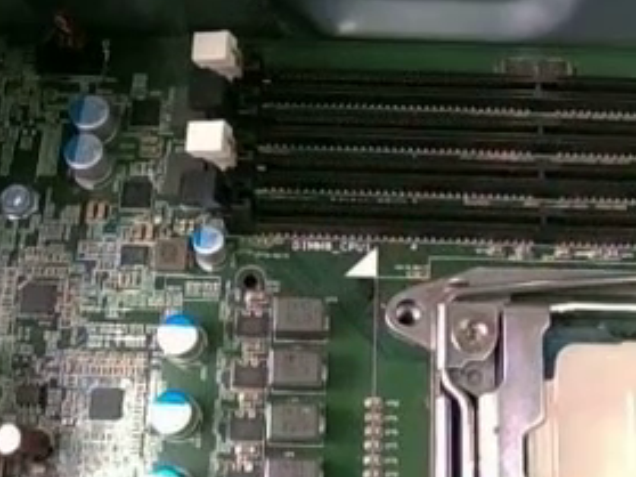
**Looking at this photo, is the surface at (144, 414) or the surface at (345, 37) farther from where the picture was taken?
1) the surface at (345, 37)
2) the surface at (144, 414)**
1) the surface at (345, 37)

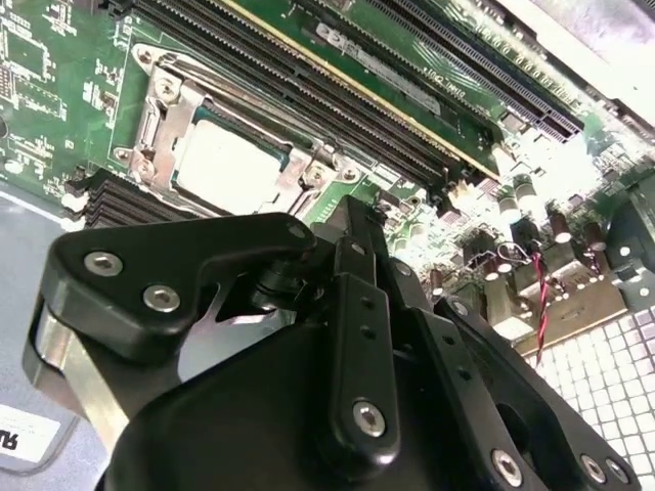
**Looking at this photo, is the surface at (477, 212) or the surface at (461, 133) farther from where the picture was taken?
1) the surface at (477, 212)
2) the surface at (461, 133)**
1) the surface at (477, 212)

